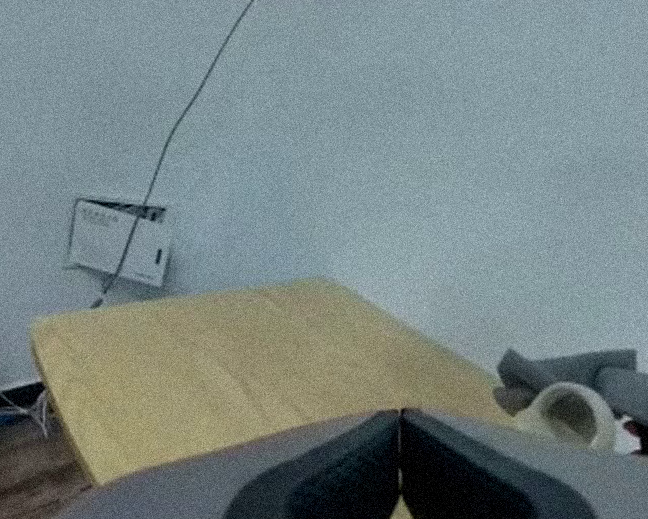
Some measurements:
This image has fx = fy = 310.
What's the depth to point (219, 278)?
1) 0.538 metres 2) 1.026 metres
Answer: 2
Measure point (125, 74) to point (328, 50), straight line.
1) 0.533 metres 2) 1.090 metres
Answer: 1
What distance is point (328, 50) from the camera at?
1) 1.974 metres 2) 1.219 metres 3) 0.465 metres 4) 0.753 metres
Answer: 4
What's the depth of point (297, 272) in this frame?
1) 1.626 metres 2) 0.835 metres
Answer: 2
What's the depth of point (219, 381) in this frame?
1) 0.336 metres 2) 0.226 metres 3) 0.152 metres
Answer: 1
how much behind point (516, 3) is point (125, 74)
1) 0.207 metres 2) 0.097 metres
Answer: 1
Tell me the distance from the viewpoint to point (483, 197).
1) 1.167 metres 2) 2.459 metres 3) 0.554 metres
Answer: 3
